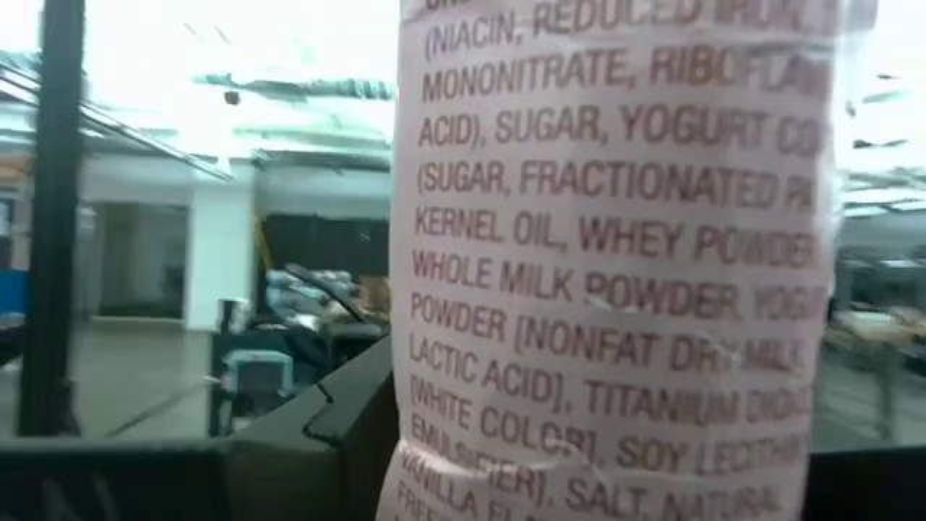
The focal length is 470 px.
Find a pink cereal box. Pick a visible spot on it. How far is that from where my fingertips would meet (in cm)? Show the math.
Where the fingertips would meet: pixel (507, 342), depth ≈ 10.9 cm
Pink cereal box: pixel (615, 261), depth ≈ 5.3 cm
Forward = object depth − fingertip depth = 5.3 − 10.9 = -5.6 cm
Right of the fingertips ≈ 0.7 cm
Down from the fingertips ≈ -1.9 cm
Total distance = √(forward² + right² + down²) = √((-5.6)² + 0.7² + (-1.9)²) = 6.0 cm
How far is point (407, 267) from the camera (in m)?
0.066
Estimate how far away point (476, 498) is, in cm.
6.0
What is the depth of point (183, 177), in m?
4.640
